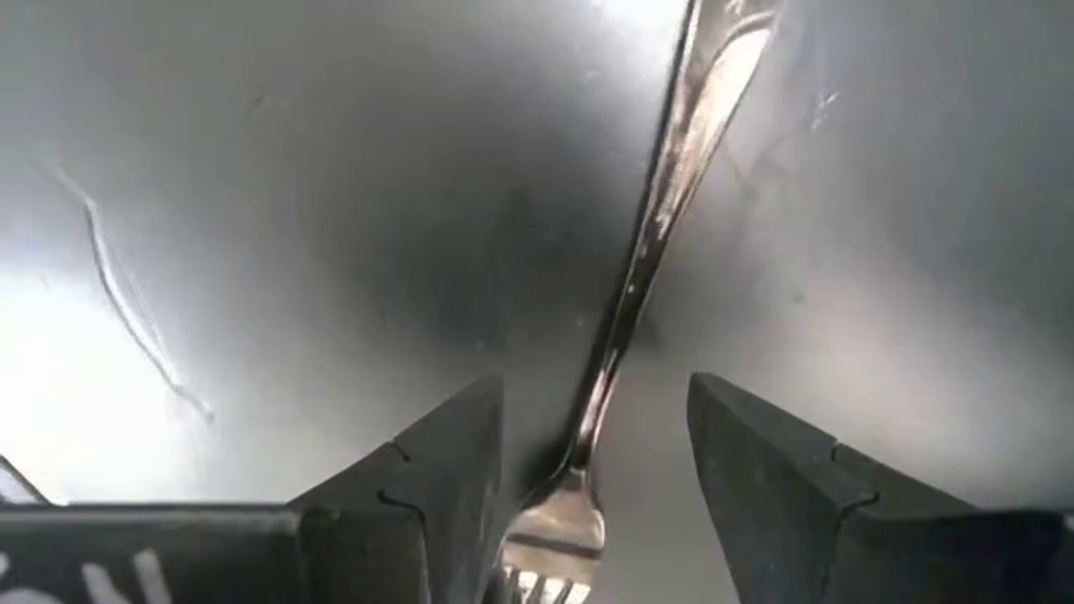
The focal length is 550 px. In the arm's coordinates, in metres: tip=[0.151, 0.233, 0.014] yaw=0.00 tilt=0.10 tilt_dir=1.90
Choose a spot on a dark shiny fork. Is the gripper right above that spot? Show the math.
Dark shiny fork: pixel (646, 252)
Going straight down, the gripper lands at: (593, 368)
Error right in the picture ≈ 0.011 m
Error up in the picture ≈ 0.027 m
Picture right, in the arm's axes = (cos(yaw), sin(yaw)) = (cos(0.00), sin(0.00)) = (1.000, 0.000)
Picture up, in the arm's axes = (-sin(yaw), cos(yaw)) = (0.000, 1.000)
Move = error right × picture right + error up × picture up = 0.011 × (1.000, 0.000) + 0.027 × (0.000, 1.000) = (0.011, 0.027) m
Target = tip + move = (0.151, 0.233) + (0.011, 0.027) = (0.162, 0.260) m
Distance to move = √(0.011² + 0.027²) = 0.029 m
Lined up (within 0.02 m)? 0.029 ≥ 0.02, so no
